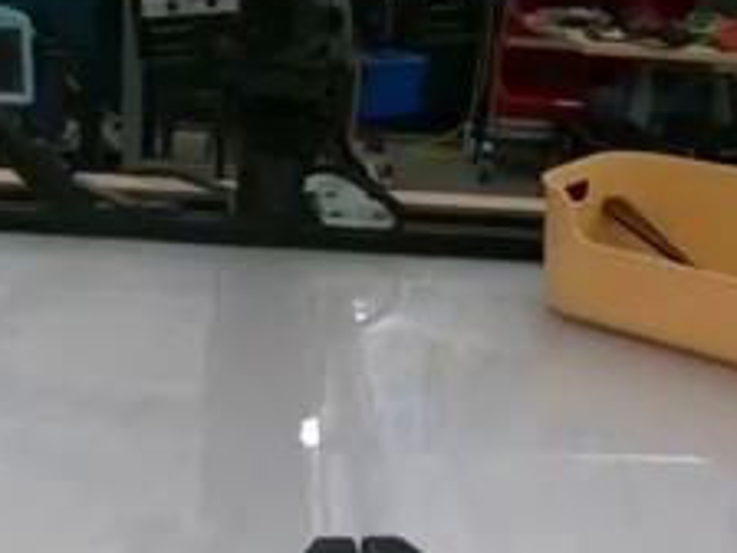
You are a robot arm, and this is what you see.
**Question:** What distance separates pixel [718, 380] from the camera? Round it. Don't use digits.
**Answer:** fifty-eight centimetres

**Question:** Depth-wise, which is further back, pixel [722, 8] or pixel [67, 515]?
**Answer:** pixel [722, 8]

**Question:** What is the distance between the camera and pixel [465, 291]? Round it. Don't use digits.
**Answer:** sixty-eight centimetres

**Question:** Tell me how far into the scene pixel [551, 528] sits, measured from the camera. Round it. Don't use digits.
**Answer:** forty-two centimetres

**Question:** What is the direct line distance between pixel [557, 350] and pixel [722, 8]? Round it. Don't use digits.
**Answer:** three hundred five centimetres

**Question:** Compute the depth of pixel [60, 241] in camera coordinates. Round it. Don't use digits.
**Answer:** seventy centimetres

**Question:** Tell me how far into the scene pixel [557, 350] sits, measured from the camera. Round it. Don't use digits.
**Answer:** sixty centimetres

